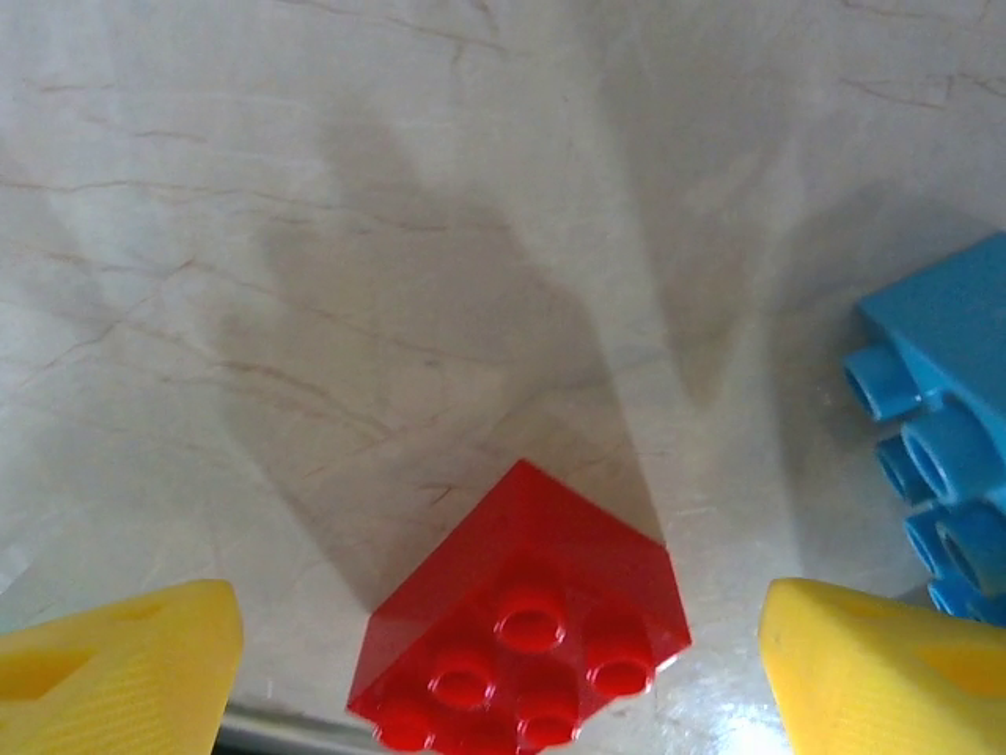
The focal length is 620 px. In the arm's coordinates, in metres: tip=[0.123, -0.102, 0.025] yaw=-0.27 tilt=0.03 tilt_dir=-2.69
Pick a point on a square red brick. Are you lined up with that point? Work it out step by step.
Square red brick: pixel (527, 631)
Spot straight below the gripper: (499, 613)
Gap right in the picture ≈ 0.004 m
Gap up in the picture ≈ 0.005 m (measured in the arm's xy plane; from this camera angle, the point appears below the landing spot)
Picture right, in the arm's axes = (cos(yaw), sin(yaw)) = (cos(-0.27), sin(-0.27)) = (0.964, -0.267)
Picture up, in the arm's axes = (-sin(yaw), cos(yaw)) = (0.267, 0.964)
Move = gap right × picture right + gap up × picture up = 0.004 × (0.964, -0.267) + 0.005 × (0.267, 0.964) = (0.005, 0.004) m
New position = tip + move = (0.123, -0.102) + (0.005, 0.004) = (0.128, -0.098) m
Length of the move = √(0.005² + 0.004²) = 0.006 m
Lined up (within 0.02 m)? 0.006 < 0.02, so yes
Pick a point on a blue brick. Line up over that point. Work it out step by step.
Blue brick: pixel (943, 442)
Spot straight below the gripper: (499, 613)
Gap right in the picture ≈ 0.046 m
Gap up in the picture ≈ 0.039 m
Picture right, in the arm's axes = (cos(yaw), sin(yaw)) = (cos(-0.27), sin(-0.27)) = (0.964, -0.267)
Picture up, in the arm's axes = (-sin(yaw), cos(yaw)) = (0.267, 0.964)
Move = gap right × picture right + gap up × picture up = 0.046 × (0.964, -0.267) + 0.039 × (0.267, 0.964) = (0.055, 0.025) m
New position = tip + move = (0.123, -0.102) + (0.055, 0.025) = (0.178, -0.077) m
Length of the move = √(0.055² + 0.025²) = 0.060 m
Lined up before the move (within 0.02 m)? 0.060 ≥ 0.02, so no
